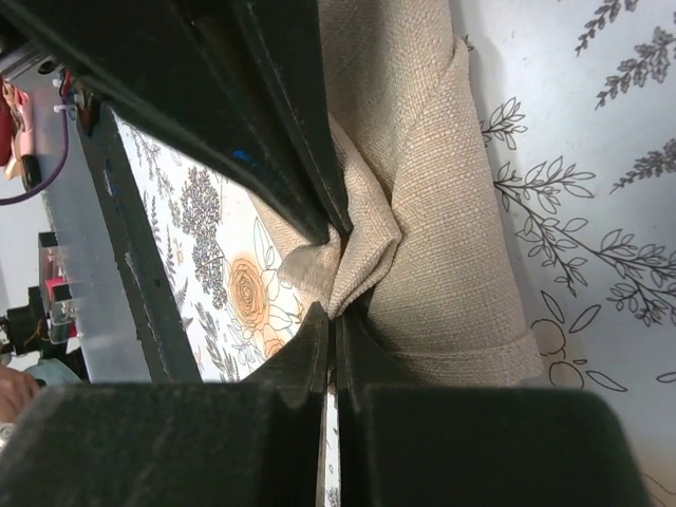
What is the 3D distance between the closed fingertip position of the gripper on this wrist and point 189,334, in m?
0.18

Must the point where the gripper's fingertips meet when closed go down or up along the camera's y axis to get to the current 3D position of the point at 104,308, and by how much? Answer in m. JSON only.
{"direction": "down", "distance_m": 0.045}

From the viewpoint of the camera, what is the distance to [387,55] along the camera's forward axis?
0.11 m

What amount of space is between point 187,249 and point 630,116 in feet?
0.81

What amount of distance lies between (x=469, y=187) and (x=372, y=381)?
5.0cm

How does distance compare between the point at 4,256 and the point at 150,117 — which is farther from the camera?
the point at 4,256

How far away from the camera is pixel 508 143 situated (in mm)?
103

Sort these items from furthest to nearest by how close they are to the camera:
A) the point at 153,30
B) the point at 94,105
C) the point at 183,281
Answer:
1. the point at 94,105
2. the point at 183,281
3. the point at 153,30

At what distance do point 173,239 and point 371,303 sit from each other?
211 millimetres

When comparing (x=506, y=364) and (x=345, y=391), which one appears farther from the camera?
(x=506, y=364)

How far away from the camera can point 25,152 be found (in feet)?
2.59

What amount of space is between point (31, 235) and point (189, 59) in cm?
257.6

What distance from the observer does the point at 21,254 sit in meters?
2.07

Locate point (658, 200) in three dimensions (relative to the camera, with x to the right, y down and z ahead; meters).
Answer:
(0.064, -0.012, 0.082)

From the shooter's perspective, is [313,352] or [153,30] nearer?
[153,30]

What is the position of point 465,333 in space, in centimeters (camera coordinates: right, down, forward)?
(3.0, 1.8, 9.7)

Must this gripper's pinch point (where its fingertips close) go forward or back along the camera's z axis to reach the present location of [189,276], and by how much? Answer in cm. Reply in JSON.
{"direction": "forward", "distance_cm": 12.9}

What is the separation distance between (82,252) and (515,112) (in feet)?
2.01

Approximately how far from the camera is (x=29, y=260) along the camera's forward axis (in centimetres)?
208.1

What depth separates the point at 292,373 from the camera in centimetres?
8.3

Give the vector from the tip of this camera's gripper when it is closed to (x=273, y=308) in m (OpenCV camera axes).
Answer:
(-0.030, 0.006, 0.053)

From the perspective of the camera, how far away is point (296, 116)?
95mm

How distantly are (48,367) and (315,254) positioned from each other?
41.68 inches

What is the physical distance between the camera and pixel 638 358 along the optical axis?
0.09m

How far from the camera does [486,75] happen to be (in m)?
0.10

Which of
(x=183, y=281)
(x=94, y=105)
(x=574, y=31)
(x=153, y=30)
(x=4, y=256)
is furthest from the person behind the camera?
(x=4, y=256)

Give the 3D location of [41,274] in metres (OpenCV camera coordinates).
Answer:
(-0.599, 0.032, 0.828)
